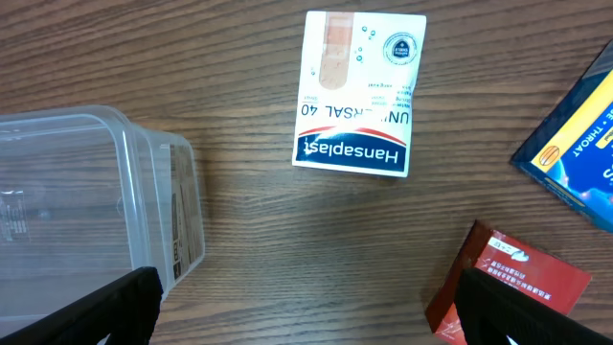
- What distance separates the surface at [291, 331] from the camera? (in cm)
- 26.3 centimetres
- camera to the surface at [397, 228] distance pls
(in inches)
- 9.7 inches
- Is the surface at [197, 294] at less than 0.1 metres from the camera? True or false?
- false
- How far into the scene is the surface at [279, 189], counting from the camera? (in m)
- 0.256 metres
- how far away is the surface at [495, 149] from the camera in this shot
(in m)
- 0.234 metres
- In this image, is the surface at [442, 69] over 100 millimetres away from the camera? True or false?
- true
